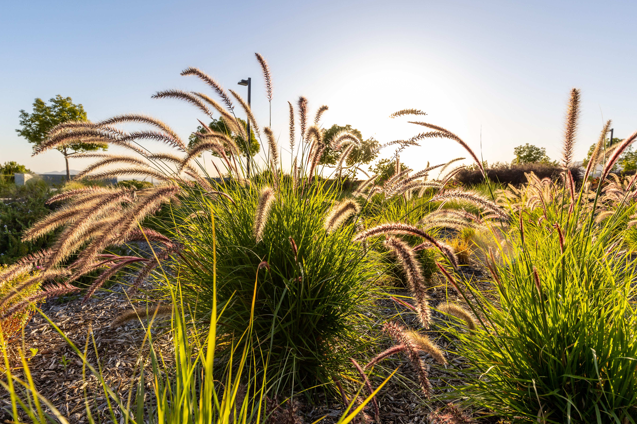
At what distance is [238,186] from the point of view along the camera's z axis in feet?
9.85

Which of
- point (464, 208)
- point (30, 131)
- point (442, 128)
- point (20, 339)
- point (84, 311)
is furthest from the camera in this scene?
point (30, 131)

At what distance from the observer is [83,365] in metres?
1.95

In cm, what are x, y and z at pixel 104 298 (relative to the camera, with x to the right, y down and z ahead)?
(-259, 104, 457)

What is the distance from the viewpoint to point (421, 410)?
2595 mm

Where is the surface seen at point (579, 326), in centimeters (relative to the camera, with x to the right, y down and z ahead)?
(132, 58, 196)

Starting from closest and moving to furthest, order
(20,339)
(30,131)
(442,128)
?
(442,128) → (20,339) → (30,131)

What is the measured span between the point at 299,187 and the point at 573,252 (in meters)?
1.96

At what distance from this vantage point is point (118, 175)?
2.66 meters

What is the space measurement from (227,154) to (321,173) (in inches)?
32.8

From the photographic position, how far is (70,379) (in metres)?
2.95

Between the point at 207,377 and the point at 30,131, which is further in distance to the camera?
the point at 30,131

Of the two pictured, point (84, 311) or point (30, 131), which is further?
point (30, 131)

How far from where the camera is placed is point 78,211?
2393 mm

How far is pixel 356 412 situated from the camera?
1099 millimetres

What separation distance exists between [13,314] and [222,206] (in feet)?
4.99

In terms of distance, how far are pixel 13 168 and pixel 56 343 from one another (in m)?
38.8

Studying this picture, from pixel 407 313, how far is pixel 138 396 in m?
2.63

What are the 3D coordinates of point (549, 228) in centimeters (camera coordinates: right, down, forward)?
(197, 14, 329)

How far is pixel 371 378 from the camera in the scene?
281 centimetres

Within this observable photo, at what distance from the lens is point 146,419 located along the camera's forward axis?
266 centimetres

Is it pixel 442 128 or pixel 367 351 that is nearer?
pixel 442 128

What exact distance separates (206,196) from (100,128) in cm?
94
